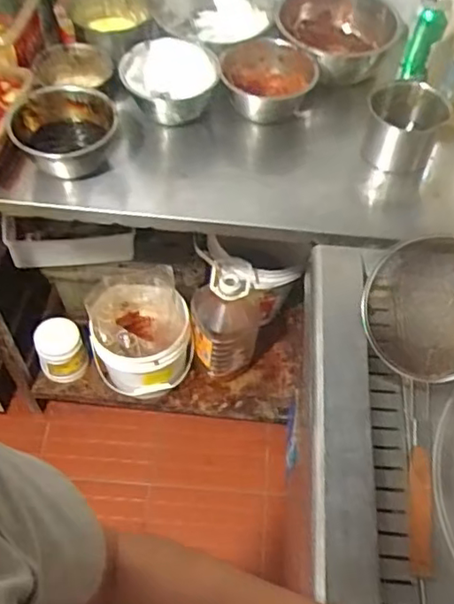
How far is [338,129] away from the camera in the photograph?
125.6 cm

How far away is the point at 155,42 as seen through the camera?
3.714 ft

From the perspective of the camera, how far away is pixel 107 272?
156.1 cm

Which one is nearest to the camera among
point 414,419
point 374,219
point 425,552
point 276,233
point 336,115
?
point 425,552

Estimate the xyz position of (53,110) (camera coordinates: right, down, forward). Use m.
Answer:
(-0.304, -0.332, 1.111)

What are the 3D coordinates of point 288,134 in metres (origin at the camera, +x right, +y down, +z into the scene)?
(0.116, -0.312, 1.195)

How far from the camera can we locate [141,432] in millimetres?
1723

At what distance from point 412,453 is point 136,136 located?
2.446 feet

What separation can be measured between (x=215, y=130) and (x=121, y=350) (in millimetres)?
540

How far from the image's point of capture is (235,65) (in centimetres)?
120.7

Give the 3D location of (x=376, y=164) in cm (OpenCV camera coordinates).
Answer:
(25.7, -23.1, 107.5)

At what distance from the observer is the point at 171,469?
1635 millimetres

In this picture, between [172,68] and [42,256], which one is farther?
[42,256]

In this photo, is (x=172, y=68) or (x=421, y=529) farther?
(x=172, y=68)

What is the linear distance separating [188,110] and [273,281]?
52.2 cm

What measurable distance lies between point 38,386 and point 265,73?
964mm

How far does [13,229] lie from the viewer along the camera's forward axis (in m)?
1.557

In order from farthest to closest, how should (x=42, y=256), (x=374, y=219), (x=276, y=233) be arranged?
(x=42, y=256), (x=374, y=219), (x=276, y=233)

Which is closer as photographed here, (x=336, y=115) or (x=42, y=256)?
(x=336, y=115)

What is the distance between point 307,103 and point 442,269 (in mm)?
473

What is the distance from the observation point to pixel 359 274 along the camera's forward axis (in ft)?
3.180

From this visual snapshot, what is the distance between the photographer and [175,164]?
114.8 centimetres

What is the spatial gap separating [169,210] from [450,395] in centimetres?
53.3
